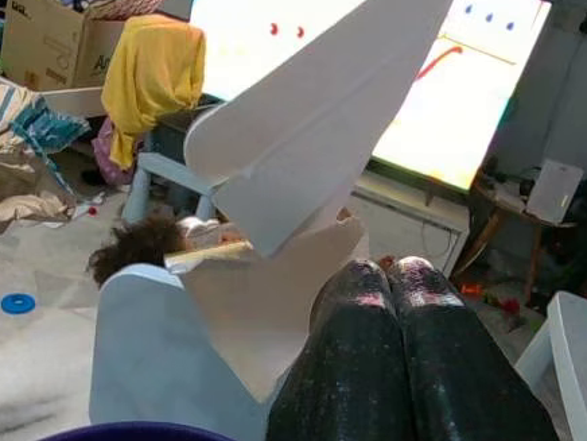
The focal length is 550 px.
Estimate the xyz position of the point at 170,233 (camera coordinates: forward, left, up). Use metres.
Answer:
(0.958, 0.208, -0.024)

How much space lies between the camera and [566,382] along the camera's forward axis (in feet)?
2.765

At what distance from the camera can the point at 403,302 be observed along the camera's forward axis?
0.253 feet

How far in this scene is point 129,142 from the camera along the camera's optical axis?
4.955ft

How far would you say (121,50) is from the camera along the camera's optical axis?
4.676 ft

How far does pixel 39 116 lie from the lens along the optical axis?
26.2 centimetres

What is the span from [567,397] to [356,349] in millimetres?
905

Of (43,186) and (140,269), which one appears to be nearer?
(43,186)

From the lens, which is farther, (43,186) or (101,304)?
(101,304)

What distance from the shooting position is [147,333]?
0.526 meters

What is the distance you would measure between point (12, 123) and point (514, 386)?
247mm

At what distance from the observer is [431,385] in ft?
0.195

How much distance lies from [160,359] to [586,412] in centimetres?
62.1

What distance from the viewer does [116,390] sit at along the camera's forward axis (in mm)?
544

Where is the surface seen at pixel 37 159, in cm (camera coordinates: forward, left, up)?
(23.3, 10.4, 2.4)

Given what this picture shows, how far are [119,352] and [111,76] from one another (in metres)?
1.078

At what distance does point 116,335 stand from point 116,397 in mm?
65

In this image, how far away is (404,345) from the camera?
6.7 centimetres

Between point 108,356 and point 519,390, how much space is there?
53.3 centimetres

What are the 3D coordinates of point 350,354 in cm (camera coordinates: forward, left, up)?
(6.1, -0.6, -1.5)
